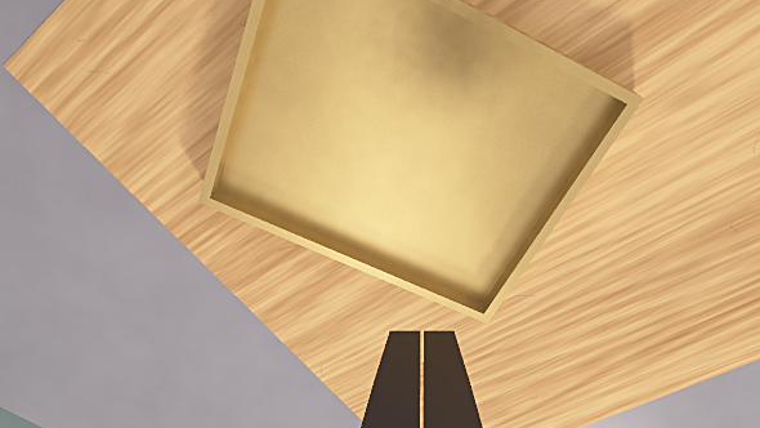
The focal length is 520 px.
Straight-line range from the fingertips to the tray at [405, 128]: 13 cm.
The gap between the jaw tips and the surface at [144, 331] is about 23 cm.
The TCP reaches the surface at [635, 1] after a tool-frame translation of 8 cm right, 6 cm up and 13 cm forward.
